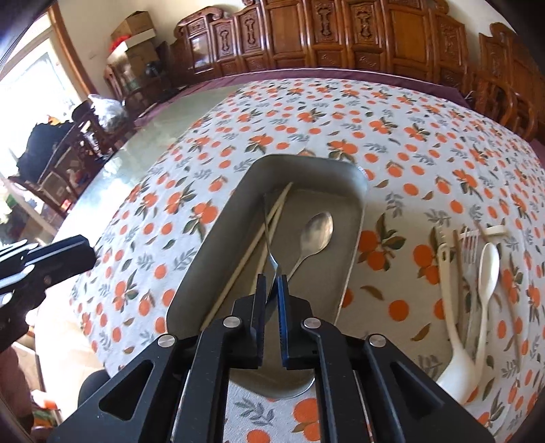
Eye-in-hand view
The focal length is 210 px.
From the camera's point of view, how much farther is pixel [415, 276] than pixel [190, 363]?
10.3 cm
Camera distance of pixel [377, 122]?
31.0 cm
Say which is more distant from the camera: pixel [298, 377] or pixel [411, 189].
pixel [411, 189]
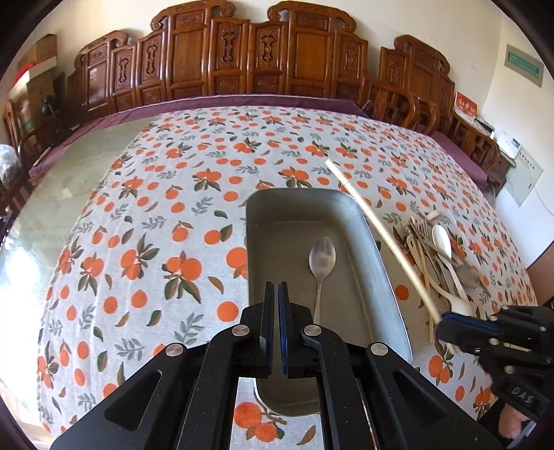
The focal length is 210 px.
From the camera's point of view, how much farther is pixel [345, 171] than pixel [137, 302]?
17.2 cm
Camera distance of pixel [421, 319]?
19.6 cm
Say which is more distant from the camera: pixel [350, 105] or pixel [363, 232].
pixel [350, 105]
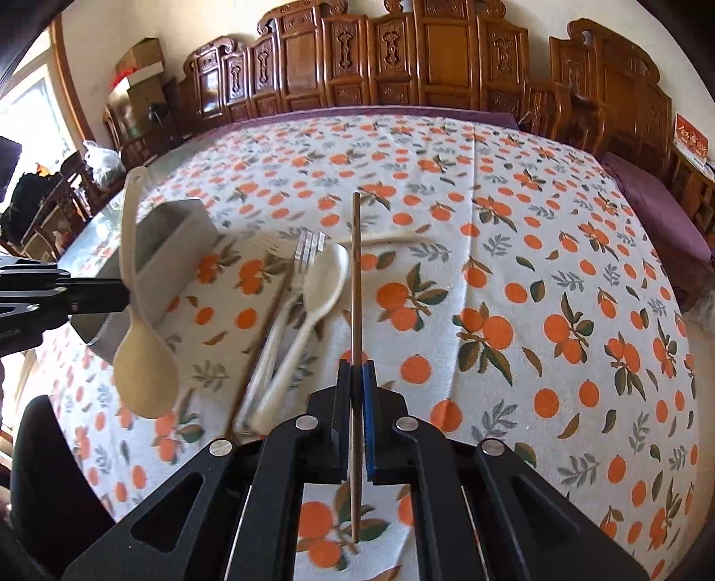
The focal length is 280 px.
From the camera's point of view, how much farther is pixel [399, 175] than pixel [387, 274]?
10.3 cm
Camera distance of pixel [245, 170]?
42.9 cm
Say which is more distant from the camera: pixel [484, 425] or pixel [481, 347].
pixel [481, 347]
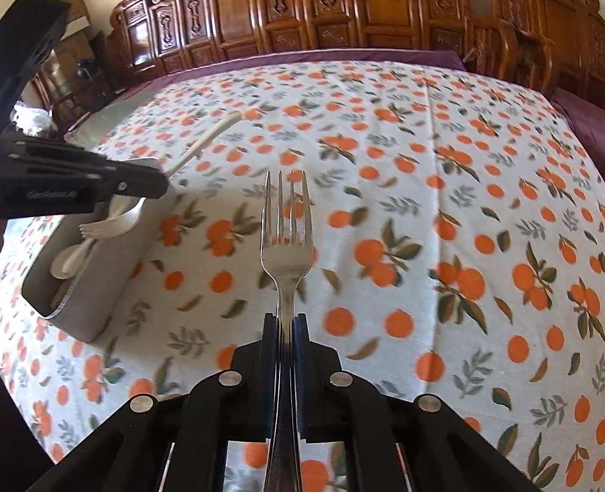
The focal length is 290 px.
From the camera's point of view, how much farther is pixel [406, 342] than pixel [319, 363]?
8.5 cm
Camera distance of pixel [195, 408]?
6.1 cm
Say which is more distant from the camera: pixel [198, 390] or pixel [76, 249].
pixel [76, 249]
